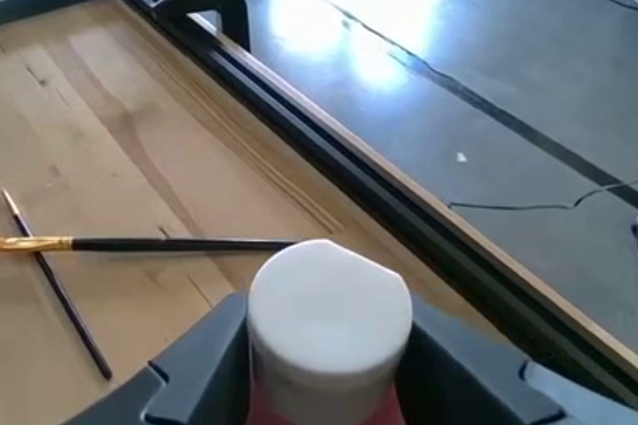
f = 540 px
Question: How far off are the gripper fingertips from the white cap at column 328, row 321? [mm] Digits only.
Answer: 24

